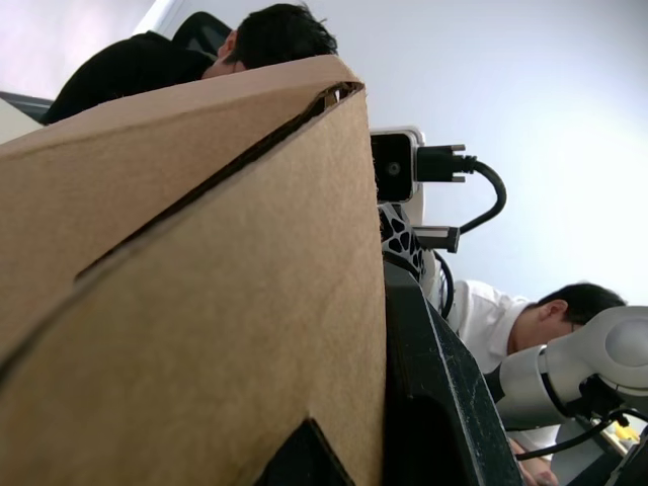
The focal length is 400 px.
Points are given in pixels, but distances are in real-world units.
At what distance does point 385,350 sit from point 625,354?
0.30m

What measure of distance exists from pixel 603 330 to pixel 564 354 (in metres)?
0.04

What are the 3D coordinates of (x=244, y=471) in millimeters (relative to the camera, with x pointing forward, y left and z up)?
(47, 10, -27)

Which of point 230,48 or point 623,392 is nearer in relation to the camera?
point 623,392

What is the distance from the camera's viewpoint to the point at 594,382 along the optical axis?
0.948ft

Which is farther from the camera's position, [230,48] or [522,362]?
[230,48]

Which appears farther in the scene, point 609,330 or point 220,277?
point 609,330

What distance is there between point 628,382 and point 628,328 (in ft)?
0.13

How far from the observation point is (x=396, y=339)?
2.50 inches

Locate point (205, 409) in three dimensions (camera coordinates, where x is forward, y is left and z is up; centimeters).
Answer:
(4.4, 1.3, -1.9)

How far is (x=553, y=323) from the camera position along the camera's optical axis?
0.89 meters

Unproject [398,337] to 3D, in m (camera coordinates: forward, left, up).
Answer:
(0.064, -0.012, -0.015)

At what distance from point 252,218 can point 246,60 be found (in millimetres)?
856

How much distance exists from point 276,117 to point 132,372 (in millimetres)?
38

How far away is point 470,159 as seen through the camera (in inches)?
8.96

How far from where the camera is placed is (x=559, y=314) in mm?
891

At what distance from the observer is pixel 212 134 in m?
0.06

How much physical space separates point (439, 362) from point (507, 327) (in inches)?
39.83

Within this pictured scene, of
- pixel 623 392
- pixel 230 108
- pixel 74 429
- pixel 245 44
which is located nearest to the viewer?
pixel 74 429

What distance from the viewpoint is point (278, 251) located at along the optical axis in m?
0.05

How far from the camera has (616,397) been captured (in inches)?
10.88

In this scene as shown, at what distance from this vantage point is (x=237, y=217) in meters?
0.05

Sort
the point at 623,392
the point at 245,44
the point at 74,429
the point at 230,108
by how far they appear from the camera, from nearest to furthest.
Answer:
the point at 74,429 < the point at 230,108 < the point at 623,392 < the point at 245,44
